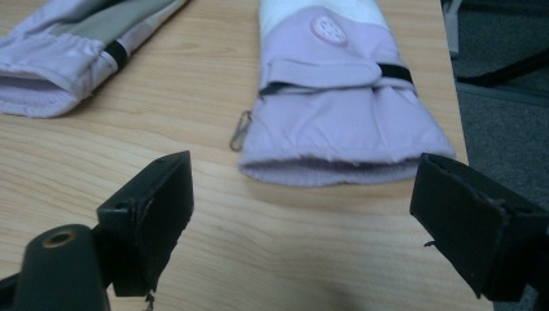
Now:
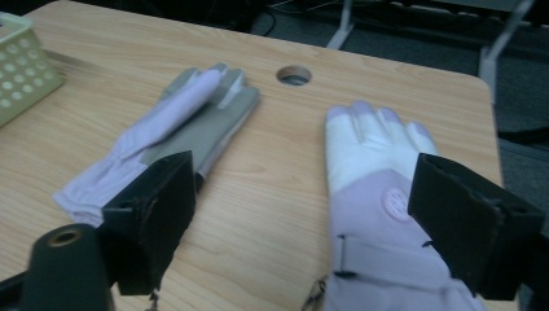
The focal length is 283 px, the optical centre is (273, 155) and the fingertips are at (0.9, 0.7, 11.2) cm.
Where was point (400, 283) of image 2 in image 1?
[330, 85]
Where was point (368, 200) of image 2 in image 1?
[298, 31]
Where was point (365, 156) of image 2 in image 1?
[296, 1]
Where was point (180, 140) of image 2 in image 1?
[96, 16]
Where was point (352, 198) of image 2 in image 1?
[282, 34]
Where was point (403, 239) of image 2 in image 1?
[335, 56]
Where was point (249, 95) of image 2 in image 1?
out of view
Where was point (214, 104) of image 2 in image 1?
out of view
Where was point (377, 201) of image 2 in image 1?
[307, 28]
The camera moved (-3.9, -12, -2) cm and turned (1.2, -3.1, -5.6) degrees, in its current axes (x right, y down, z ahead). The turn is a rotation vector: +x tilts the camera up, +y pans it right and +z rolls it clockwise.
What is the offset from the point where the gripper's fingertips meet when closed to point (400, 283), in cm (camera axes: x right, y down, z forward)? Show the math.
Match in image 1: (330, 85)
Lens distortion: small
Corrected for the turn = (330, 85) rotated by (-1.2, 3.1, 5.6) degrees = (352, 97)
Parallax in y = 97 - 283 = -186 px
Pixels from centre = 97 - 155 = -58 px
Depth = (focal length × move down - pixels from centre × move ahead) / parallax = (283 × (-12) - (-58) × (-2)) / (-186) = (-3396 - 116) / (-186) = -3512 / (-186) = 18.9 cm
Right of the camera = (x - centre x) × depth / focal length = (400 - 273) × 18.9 / 283 = 8.5 cm
Down from the camera = (y - centre y) × depth / focal length = (283 - 155) × 18.9 / 283 = 8.5 cm
Offset = (right, down, depth) - fingertips = (8.5, 8.5, 18.9) - (0.9, 0.7, 11.2) = (7.6, 7.8, 7.7) cm
If I closed now, would that point be between the fingertips? no
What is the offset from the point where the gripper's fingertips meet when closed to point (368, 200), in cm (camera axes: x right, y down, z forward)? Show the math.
Match in image 1: (298, 31)
Lens distortion: small
Corrected for the turn = (298, 31) rotated by (-1.2, 3.1, 5.6) degrees = (325, 41)
Parallax in y = 41 - 200 = -159 px
Pixels from centre = 41 - 155 = -114 px
Depth = (focal length × move down - pixels from centre × move ahead) / parallax = (283 × (-12) - (-114) × (-2)) / (-159) = (-3396 - 228) / (-159) = -3624 / (-159) = 22.8 cm
Right of the camera = (x - centre x) × depth / focal length = (368 - 273) × 22.8 / 283 = 7.7 cm
Down from the camera = (y - centre y) × depth / focal length = (200 - 155) × 22.8 / 283 = 3.6 cm
Offset = (right, down, depth) - fingertips = (7.7, 3.6, 22.8) - (0.9, 0.7, 11.2) = (6.8, 2.9, 11.6) cm
If I closed now, would that point be between the fingertips? no
